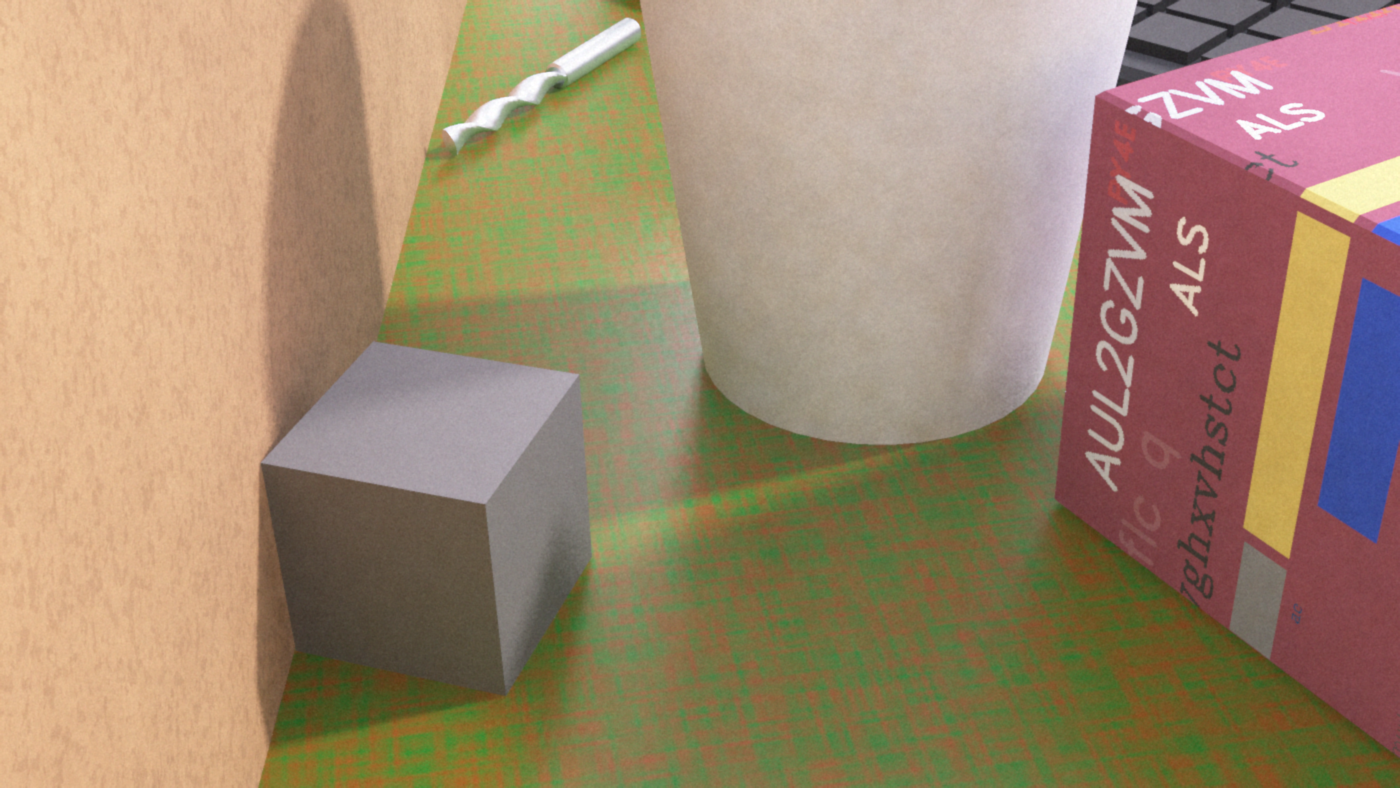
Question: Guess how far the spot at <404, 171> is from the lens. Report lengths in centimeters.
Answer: 34.7 centimetres.

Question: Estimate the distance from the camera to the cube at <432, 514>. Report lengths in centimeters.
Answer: 22.2 centimetres.

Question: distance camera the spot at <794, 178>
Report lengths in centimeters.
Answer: 25.4 centimetres.

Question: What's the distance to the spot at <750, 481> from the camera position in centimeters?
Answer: 27.5 centimetres.

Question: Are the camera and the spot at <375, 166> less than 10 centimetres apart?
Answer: Nope.

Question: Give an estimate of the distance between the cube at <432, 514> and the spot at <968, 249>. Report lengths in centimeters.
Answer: 8.8 centimetres.

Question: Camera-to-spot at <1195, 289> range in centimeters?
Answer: 22.8 centimetres.

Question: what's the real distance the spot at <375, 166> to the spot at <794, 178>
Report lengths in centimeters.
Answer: 9.3 centimetres.

